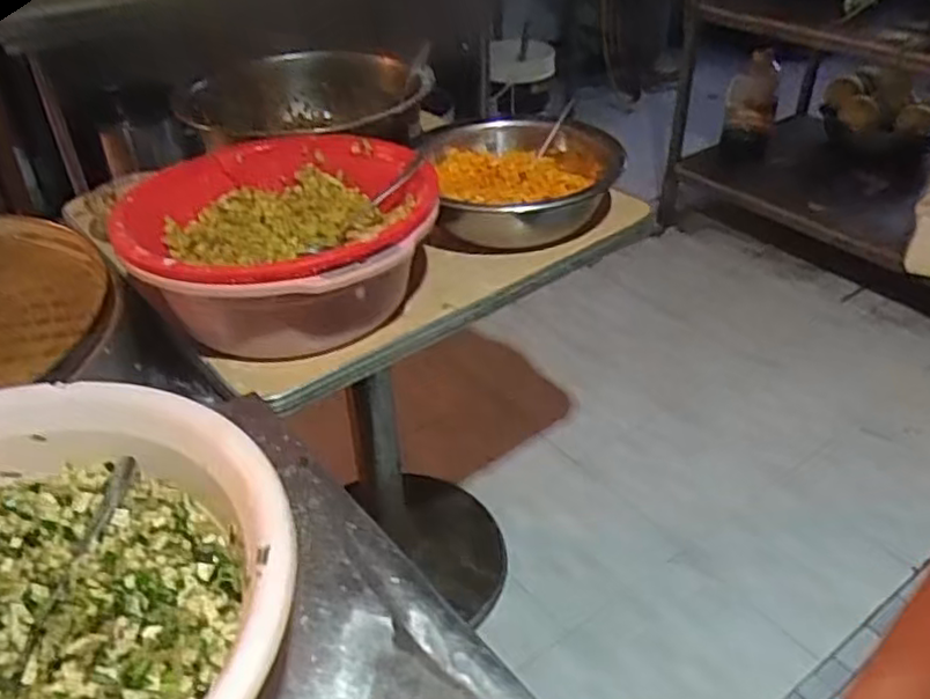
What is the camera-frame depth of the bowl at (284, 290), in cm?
82.9
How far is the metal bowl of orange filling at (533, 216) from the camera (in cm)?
99.7
